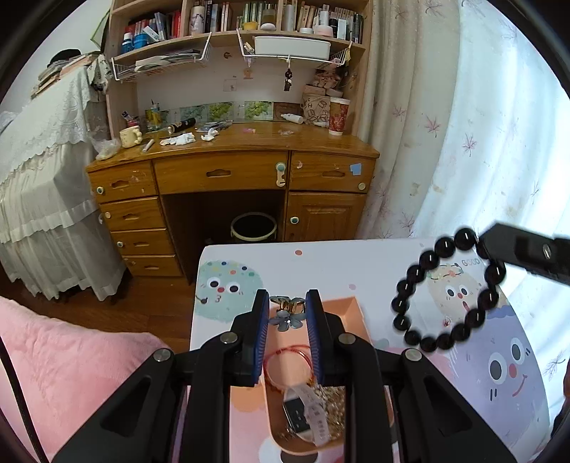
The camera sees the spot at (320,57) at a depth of 646 mm.
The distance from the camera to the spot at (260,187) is 779 mm.
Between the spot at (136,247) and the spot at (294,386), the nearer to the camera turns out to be the spot at (294,386).
